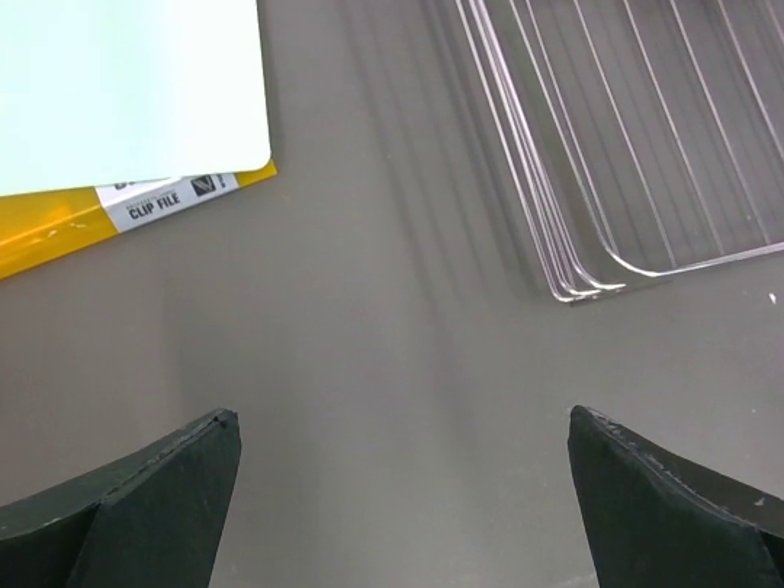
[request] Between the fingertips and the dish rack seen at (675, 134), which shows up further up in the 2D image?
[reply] The dish rack seen at (675, 134)
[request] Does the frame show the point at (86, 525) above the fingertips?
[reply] No
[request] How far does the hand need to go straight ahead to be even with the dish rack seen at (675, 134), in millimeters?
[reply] Around 245 millimeters
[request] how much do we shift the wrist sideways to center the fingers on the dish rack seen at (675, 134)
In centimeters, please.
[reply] Right 16.8 centimeters
